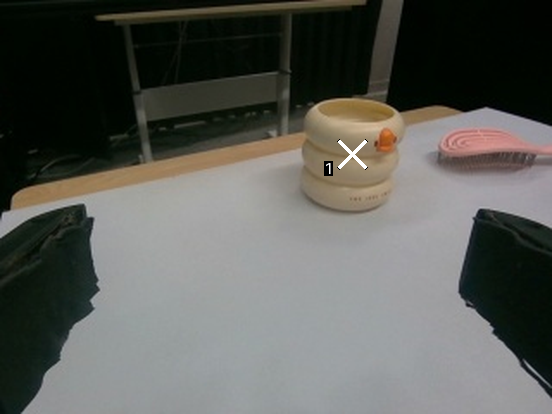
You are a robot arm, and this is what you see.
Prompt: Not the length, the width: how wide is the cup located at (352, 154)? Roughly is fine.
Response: 4 inches

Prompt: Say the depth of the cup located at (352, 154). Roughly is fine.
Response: 14 inches

